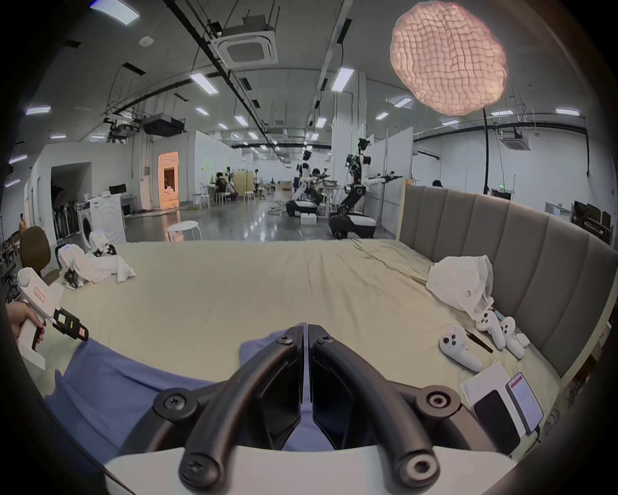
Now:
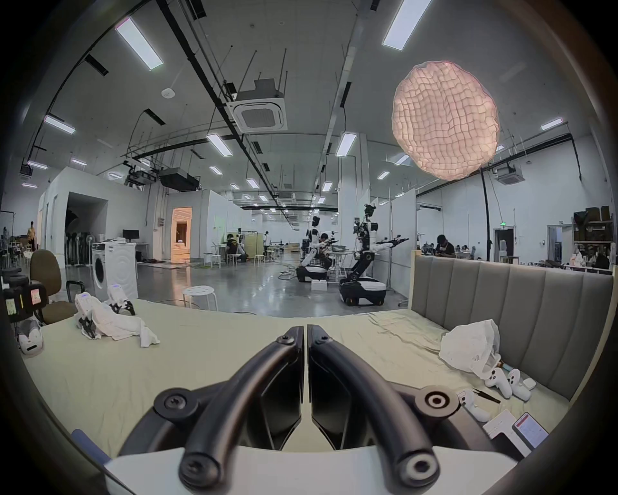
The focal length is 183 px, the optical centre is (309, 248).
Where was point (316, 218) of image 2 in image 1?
[307, 153]
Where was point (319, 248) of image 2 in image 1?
[309, 182]
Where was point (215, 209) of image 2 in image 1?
[202, 150]
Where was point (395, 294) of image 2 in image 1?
[384, 232]
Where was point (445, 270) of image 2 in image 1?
[438, 200]
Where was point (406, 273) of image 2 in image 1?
[397, 211]
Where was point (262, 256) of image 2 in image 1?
[252, 193]
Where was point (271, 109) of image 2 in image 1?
[260, 42]
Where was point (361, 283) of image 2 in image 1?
[351, 217]
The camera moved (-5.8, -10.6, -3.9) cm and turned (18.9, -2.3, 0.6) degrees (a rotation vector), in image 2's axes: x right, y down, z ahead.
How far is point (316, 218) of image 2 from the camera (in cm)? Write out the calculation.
Match in image 1: (307, 153)
Lens distortion: too large to triangulate
Depth ≈ 428.1 cm
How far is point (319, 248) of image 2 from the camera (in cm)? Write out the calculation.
Match in image 1: (309, 182)
Lens distortion: small
Without the rotation = (309, 182) rotated by (-18.9, 2.3, -0.6) degrees = (316, 245)
Parallax in x = 316 - 319 = -3 px, too small to triangulate
Depth ≈ 419.5 cm
